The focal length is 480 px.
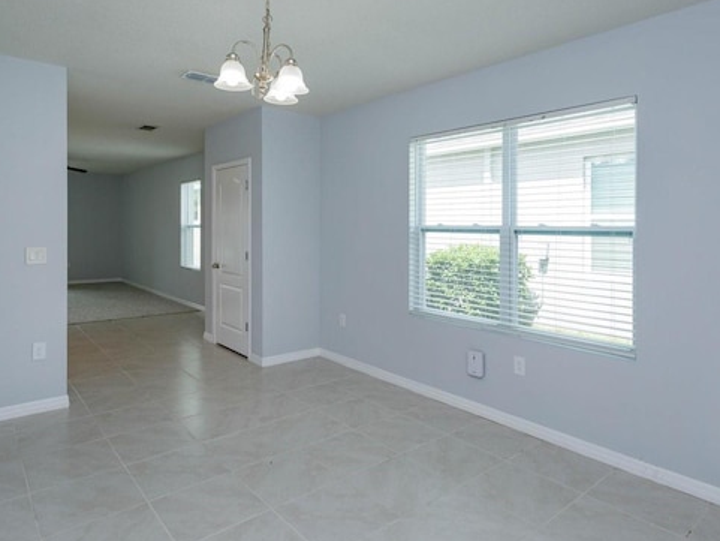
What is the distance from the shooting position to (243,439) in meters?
3.03

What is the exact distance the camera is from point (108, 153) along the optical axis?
750 centimetres

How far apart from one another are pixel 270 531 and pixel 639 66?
117 inches

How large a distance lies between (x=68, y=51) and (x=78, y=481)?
262 cm

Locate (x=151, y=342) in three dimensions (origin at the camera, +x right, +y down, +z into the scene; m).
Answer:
(-2.38, 0.82, 5.49)

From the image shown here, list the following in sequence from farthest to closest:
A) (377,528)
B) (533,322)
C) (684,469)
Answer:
(533,322)
(684,469)
(377,528)

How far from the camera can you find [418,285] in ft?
13.0

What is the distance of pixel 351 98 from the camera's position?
415 cm

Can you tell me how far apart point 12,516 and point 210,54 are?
2768 mm

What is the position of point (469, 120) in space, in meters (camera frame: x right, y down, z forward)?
(0.78, -1.08, 3.48)

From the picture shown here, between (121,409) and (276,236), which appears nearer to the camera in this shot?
(121,409)

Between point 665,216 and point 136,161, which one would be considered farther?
point 136,161

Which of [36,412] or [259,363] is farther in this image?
[259,363]

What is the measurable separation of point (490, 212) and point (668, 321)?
127 cm

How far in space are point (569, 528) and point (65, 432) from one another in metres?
2.95

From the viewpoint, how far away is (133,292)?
914 cm

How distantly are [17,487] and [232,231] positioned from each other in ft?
10.0

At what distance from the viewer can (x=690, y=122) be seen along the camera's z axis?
2475mm

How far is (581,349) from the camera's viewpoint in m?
2.95

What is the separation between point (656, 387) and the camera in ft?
8.69

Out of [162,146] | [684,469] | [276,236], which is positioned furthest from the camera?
[162,146]

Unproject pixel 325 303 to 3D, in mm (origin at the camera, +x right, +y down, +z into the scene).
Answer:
(-355, 329, 4922)

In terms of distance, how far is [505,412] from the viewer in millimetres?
3351
